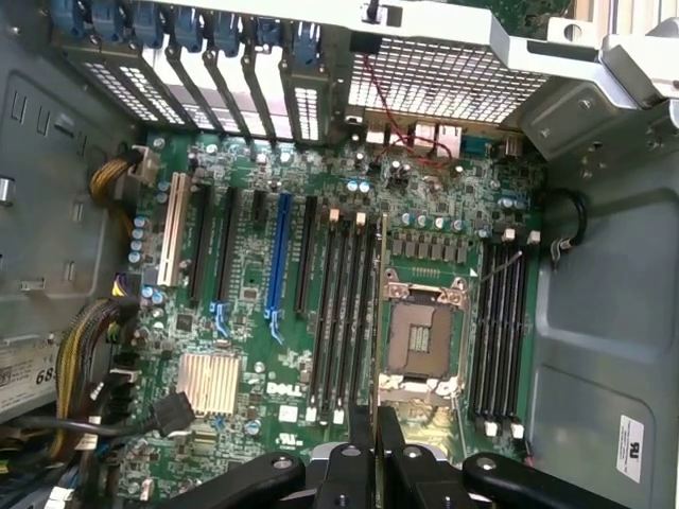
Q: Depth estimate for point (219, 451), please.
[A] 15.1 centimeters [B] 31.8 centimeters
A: B
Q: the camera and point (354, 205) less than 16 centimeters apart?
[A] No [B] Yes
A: A
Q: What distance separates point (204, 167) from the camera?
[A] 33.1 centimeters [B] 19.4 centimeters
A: A
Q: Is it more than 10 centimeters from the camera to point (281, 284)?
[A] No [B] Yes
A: B
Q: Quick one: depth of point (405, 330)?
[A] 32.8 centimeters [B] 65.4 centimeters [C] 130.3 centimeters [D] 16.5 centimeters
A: A
